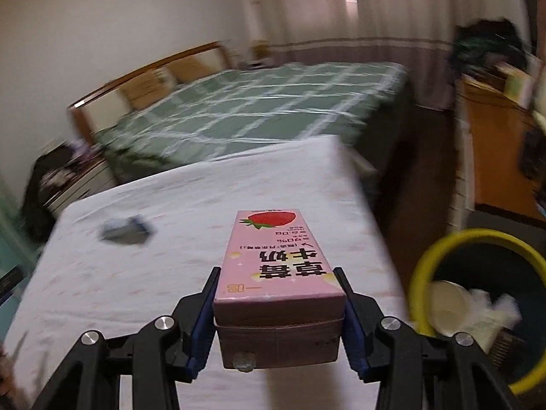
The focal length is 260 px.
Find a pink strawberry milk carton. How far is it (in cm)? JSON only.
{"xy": [279, 298], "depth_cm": 8.4}
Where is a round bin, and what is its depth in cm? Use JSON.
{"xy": [490, 260], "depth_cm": 27.7}
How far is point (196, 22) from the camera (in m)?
2.329
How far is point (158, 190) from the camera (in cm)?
42.9
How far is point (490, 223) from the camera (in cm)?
47.2
